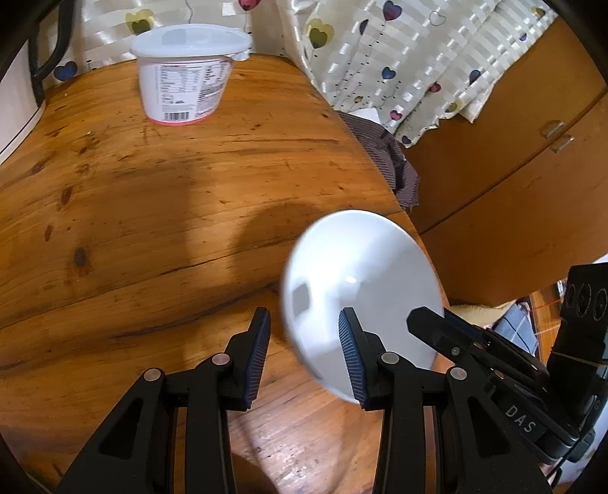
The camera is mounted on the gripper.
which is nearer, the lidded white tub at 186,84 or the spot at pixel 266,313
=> the spot at pixel 266,313
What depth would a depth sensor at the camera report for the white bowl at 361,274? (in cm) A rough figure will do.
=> ~17 centimetres
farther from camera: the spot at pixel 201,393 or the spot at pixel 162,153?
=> the spot at pixel 162,153
